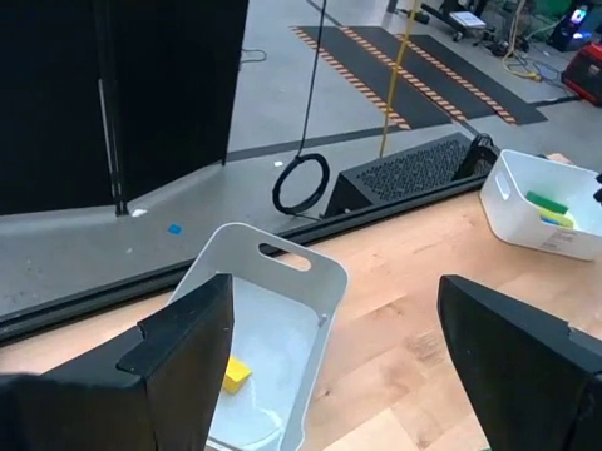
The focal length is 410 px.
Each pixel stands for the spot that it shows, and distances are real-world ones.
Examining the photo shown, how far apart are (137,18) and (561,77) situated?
416.5 centimetres

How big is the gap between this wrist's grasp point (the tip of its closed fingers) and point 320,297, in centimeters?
33.0

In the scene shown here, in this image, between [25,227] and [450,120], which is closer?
[25,227]

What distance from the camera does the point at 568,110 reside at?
11.395 ft

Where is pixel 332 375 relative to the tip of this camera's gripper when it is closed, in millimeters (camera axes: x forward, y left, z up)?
(298, -22, -131)

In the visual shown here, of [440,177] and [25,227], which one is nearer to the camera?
[440,177]

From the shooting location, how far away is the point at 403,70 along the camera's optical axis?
3.27 m

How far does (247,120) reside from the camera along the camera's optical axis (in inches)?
88.83

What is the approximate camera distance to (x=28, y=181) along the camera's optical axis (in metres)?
1.38

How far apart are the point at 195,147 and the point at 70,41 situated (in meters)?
0.64

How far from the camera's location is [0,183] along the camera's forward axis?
1.35 m

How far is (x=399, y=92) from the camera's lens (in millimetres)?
2976

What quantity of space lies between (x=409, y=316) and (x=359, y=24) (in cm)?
386.5

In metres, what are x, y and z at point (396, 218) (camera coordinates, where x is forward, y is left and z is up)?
(0.596, -0.140, 0.010)

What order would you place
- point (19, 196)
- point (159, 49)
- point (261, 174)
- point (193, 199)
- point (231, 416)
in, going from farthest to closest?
point (261, 174)
point (193, 199)
point (19, 196)
point (159, 49)
point (231, 416)

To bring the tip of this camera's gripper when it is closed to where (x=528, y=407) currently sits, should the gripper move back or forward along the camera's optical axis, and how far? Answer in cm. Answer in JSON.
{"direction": "back", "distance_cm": 3.8}

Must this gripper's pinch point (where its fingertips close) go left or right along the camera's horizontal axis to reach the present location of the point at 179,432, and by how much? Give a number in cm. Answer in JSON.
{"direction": "left", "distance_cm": 3.1}

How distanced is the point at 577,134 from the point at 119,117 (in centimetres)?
333.2

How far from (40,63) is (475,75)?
341.1 centimetres

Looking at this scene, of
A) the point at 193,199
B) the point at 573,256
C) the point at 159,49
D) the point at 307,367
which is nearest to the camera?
the point at 307,367

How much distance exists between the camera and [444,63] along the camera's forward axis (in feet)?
11.73

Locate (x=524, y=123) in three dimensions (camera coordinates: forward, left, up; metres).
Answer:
(3.096, -1.709, 0.780)

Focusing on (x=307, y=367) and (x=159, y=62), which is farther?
(x=159, y=62)

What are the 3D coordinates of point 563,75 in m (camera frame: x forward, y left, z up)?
(3.833, -2.488, 1.419)

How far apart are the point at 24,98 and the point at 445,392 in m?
1.35

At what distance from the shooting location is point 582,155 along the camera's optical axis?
2.95m

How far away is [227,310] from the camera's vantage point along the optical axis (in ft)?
0.32
